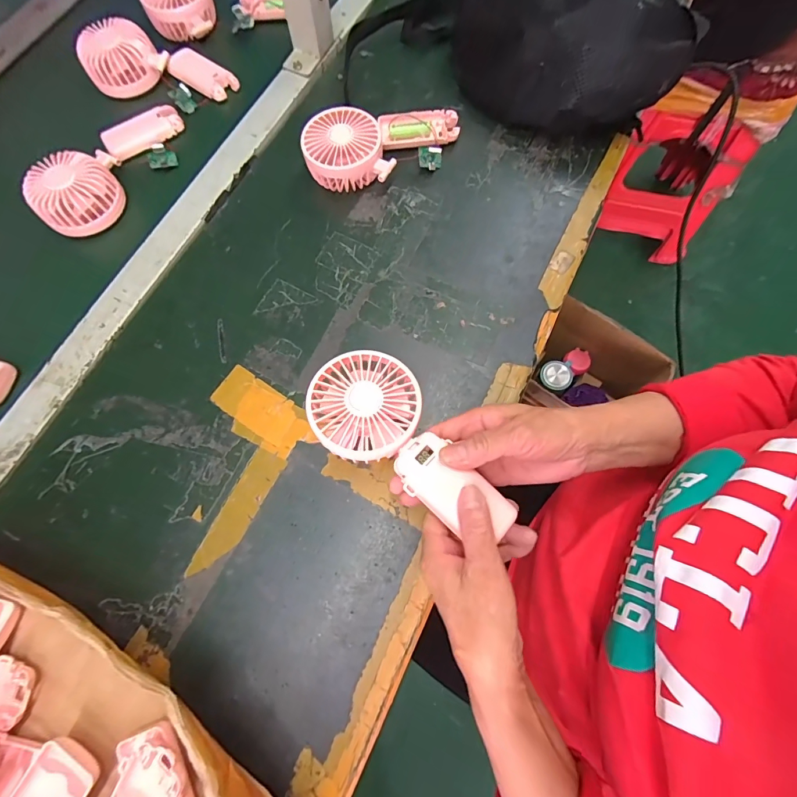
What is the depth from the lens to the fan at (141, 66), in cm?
47.3
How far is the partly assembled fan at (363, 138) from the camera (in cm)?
44.9
